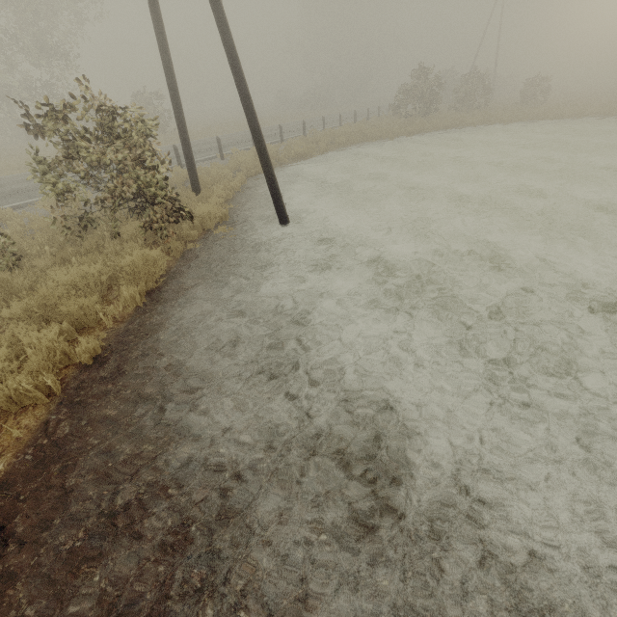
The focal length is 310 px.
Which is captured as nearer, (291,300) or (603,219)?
(291,300)

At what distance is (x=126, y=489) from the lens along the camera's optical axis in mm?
2873

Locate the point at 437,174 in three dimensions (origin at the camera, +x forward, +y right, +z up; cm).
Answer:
(1217, 508, 527)

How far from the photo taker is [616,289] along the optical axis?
528 centimetres

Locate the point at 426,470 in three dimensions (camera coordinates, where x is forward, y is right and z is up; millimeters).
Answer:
(2922, 1119, -1539)

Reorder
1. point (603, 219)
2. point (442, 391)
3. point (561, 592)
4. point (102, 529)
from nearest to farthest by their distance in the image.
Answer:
1. point (561, 592)
2. point (102, 529)
3. point (442, 391)
4. point (603, 219)

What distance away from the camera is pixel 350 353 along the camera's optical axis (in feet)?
14.0

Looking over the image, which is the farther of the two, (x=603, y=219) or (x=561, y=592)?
(x=603, y=219)

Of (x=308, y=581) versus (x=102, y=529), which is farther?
(x=102, y=529)

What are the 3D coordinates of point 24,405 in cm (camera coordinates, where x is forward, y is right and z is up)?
(370, -340, -116)

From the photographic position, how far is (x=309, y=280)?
5.93m

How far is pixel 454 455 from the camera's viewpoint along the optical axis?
9.96 ft

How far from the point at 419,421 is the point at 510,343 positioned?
2.01m

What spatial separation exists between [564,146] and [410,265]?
15.9 meters

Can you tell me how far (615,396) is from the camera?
353 cm

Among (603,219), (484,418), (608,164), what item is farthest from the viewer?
(608,164)

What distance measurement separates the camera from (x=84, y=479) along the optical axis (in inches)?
116

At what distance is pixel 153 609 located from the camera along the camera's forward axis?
2.19 metres

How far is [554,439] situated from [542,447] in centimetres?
20

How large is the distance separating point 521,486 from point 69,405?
4871mm

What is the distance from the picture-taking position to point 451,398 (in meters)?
3.59
